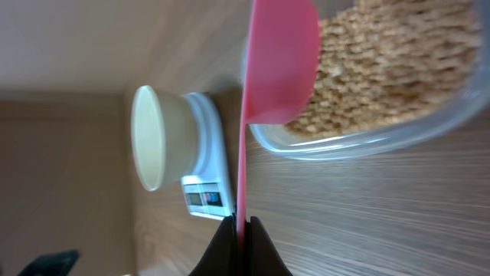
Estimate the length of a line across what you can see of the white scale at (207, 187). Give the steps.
True size ≈ 20.9 cm
Edge pixels: (190, 94), (212, 218)
Size in the image = √((212 - 190)² + (218 - 94)²) = 126 px
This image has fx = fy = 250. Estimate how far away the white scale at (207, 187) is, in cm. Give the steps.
Depth = focal length × true size / size in the image = 250 × 20.9 / 126 = 41.5 cm
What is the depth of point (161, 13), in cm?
61.4
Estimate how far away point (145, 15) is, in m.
0.621
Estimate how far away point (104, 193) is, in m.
1.021
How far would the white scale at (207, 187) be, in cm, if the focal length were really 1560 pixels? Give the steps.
Depth = focal length × true size / size in the image = 1560 × 20.9 / 126 = 258.8 cm
